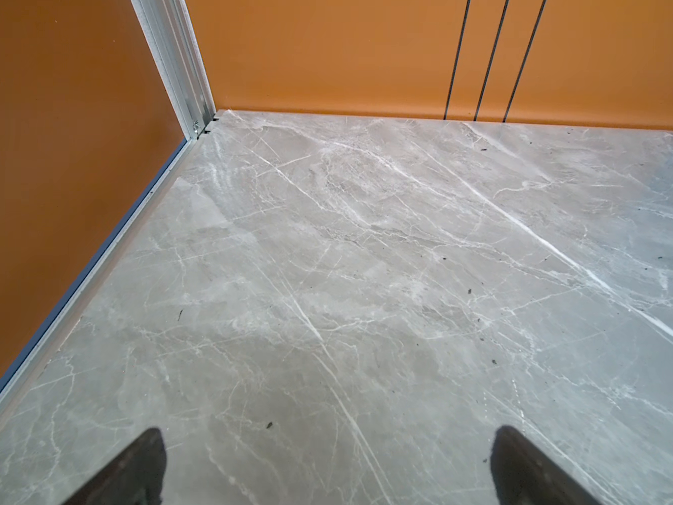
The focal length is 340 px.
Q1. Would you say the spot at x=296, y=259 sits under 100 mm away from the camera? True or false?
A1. False

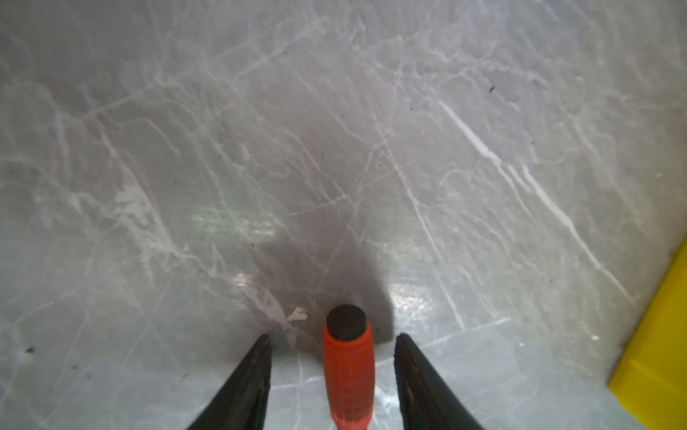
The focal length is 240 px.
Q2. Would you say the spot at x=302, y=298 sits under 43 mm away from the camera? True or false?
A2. False

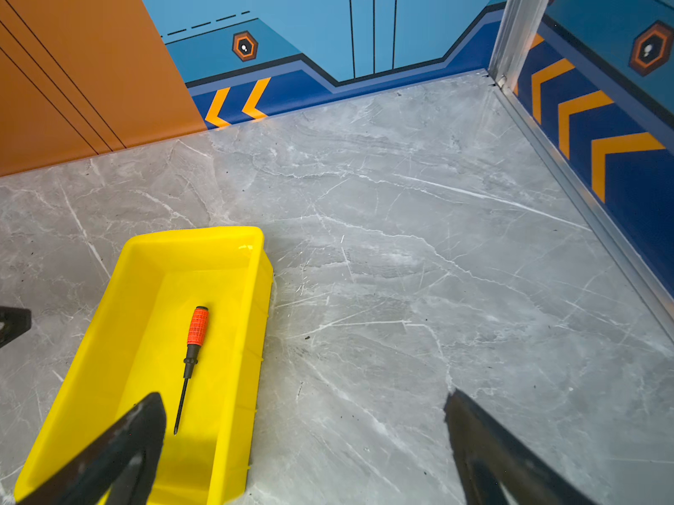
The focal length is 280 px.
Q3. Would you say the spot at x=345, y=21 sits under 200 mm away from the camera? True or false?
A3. False

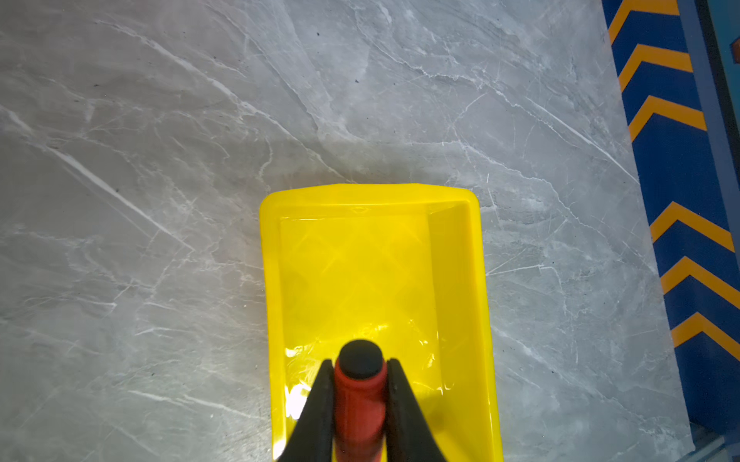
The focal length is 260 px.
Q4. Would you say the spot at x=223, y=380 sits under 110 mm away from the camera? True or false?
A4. False

